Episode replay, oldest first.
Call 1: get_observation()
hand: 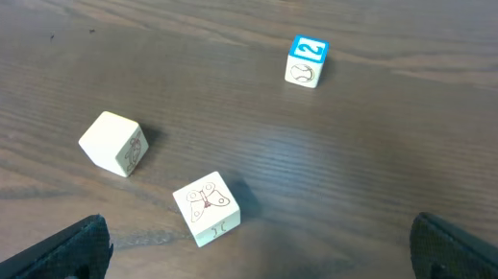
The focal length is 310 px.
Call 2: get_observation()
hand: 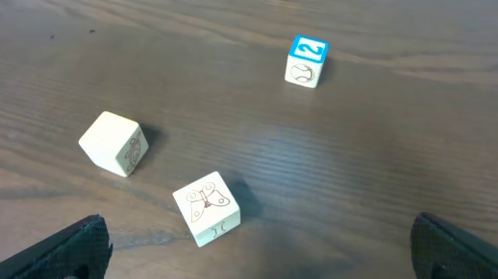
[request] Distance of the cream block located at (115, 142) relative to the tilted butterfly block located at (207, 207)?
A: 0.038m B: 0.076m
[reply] B: 0.076m
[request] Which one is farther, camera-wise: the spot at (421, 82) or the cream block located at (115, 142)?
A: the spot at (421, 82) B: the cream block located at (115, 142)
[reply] A: the spot at (421, 82)
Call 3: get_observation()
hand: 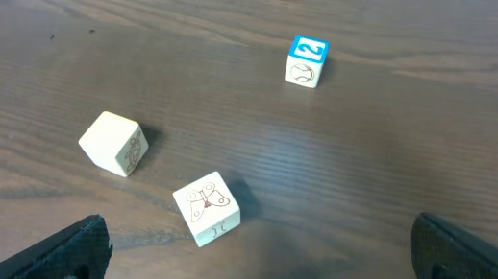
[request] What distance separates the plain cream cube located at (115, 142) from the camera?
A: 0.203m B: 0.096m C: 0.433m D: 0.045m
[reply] A: 0.203m
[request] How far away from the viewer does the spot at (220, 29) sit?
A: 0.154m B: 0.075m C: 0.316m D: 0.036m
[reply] C: 0.316m
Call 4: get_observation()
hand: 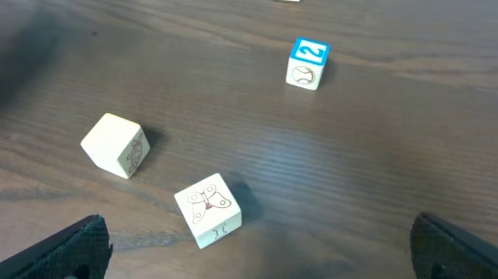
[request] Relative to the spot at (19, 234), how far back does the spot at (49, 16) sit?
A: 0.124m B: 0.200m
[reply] A: 0.124m
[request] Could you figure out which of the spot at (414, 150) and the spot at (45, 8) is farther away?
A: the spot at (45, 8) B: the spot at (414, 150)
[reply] A: the spot at (45, 8)
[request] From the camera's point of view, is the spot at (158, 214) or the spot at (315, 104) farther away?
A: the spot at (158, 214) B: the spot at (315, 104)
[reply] B: the spot at (315, 104)
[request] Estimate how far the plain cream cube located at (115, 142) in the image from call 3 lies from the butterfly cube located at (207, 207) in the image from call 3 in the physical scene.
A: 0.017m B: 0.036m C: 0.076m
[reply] C: 0.076m
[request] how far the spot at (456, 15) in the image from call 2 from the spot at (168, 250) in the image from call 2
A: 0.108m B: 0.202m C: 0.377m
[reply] C: 0.377m
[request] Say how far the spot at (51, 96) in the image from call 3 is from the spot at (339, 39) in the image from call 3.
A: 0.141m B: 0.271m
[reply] B: 0.271m
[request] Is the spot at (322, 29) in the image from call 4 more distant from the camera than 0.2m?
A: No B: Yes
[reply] B: Yes
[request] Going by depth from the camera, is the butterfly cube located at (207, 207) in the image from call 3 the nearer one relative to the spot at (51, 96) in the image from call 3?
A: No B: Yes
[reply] B: Yes
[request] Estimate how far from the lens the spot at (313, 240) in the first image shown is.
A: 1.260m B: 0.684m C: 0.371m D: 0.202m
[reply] D: 0.202m
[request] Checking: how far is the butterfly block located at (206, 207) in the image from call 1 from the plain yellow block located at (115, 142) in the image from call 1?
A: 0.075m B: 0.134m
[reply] A: 0.075m
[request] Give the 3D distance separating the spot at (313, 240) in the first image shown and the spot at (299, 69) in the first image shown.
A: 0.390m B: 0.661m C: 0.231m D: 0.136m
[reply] D: 0.136m
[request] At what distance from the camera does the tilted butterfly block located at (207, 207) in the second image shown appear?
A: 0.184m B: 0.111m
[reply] A: 0.184m
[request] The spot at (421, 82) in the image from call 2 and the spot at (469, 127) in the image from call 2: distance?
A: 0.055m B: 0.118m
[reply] A: 0.055m
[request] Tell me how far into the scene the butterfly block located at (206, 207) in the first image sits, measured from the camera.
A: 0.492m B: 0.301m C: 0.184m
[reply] C: 0.184m
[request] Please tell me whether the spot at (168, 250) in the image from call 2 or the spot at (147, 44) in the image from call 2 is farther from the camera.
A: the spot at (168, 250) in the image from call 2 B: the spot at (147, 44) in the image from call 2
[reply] B: the spot at (147, 44) in the image from call 2
